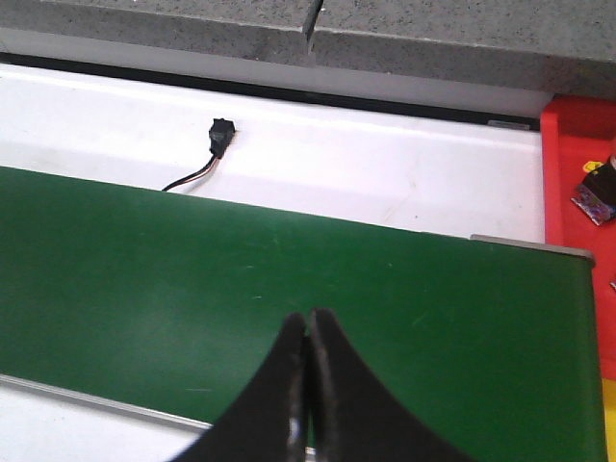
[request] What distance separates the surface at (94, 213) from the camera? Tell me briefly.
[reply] In camera coordinates, the surface at (94, 213) has a depth of 35.1 centimeters.
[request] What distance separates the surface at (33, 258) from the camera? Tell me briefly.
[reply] In camera coordinates, the surface at (33, 258) has a depth of 33.4 centimeters.
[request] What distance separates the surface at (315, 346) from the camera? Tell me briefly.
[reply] In camera coordinates, the surface at (315, 346) has a depth of 9.3 centimeters.
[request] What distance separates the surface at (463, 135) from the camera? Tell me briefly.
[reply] In camera coordinates, the surface at (463, 135) has a depth of 45.7 centimeters.
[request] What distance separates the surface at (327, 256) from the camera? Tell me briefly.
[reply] In camera coordinates, the surface at (327, 256) has a depth of 32.0 centimeters.
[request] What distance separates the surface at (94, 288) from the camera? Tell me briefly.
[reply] In camera coordinates, the surface at (94, 288) has a depth of 32.0 centimeters.
